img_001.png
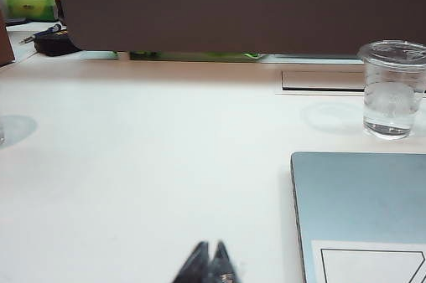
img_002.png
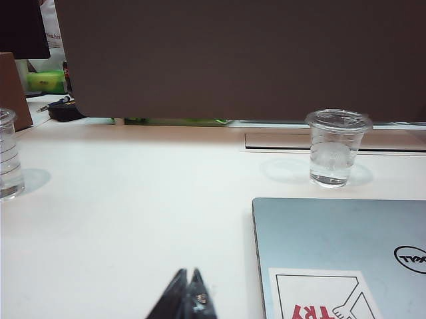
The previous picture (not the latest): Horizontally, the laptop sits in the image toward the right.
